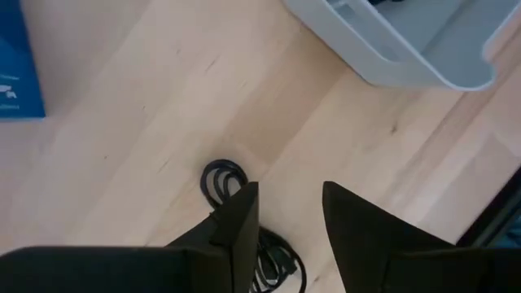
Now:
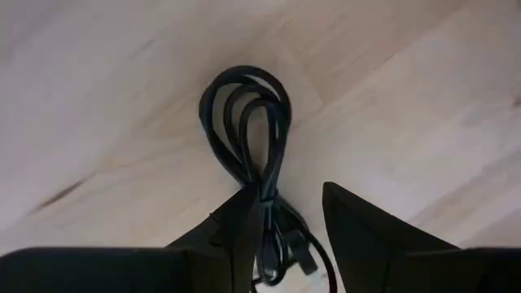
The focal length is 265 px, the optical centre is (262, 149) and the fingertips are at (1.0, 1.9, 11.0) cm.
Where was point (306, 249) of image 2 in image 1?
[293, 264]
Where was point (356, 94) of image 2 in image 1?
[286, 154]
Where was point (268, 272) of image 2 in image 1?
[269, 281]
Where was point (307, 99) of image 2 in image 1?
[257, 166]
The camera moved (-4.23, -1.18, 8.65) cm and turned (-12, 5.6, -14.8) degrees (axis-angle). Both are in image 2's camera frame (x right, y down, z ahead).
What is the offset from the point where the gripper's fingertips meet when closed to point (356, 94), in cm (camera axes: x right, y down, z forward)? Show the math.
Match in image 1: (286, 154)
Lens distortion: small
With the camera's turn undone = (286, 154) rotated by (12, -5.6, 14.8) degrees = (266, 101)
Parallax in x = 266 - 356 = -90 px
Pixels from centre = 266 - 262 = 4 px
Depth = (focal length * move right - pixels from centre * move ahead) / parallax = (265 * (-4.23) - 4 * 8.65) / (-90) = (-1120.95 - 34.6) / (-90) = -1155.55 / (-90) = 12.8 cm
Right of the camera = (x - centre x) * depth / focal length = (356 - 262) * 12.8 / 265 = 4.5 cm
Down from the camera = (y - centre y) * depth / focal length = (94 - 149) * 12.8 / 265 = -2.7 cm
From the fingertips = (right, down, depth) - fingertips = (4.5, -2.7, 12.8) - (1.0, 1.9, 11.0) = (3.5, -4.6, 1.8) cm
Between the fingers? no
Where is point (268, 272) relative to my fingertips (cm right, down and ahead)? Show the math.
Match in image 1: (269, 281)
Lens distortion: small
With the camera's turn undone = (269, 281) rotated by (12, -5.6, 14.8) degrees = (219, 213)
Parallax in y = 213 - 272 = -59 px
Pixels from centre = 213 - 149 = 64 px
Depth = (focal length * move down - pixels from centre * move ahead) / parallax = (265 * (-1.18) - 64 * 8.65) / (-59) = (-312.7 - 553.6) / (-59) = -866.3 / (-59) = 14.7 cm
Right of the camera = (x - centre x) * depth / focal length = (268 - 262) * 14.7 / 265 = 0.3 cm
Down from the camera = (y - centre y) * depth / focal length = (272 - 149) * 14.7 / 265 = 6.8 cm
From the fingertips = (right, down, depth) - fingertips = (0.3, 6.8, 14.7) - (1.0, 1.9, 11.0) = (-0.7, 4.9, 3.7) cm
Between the fingers? no
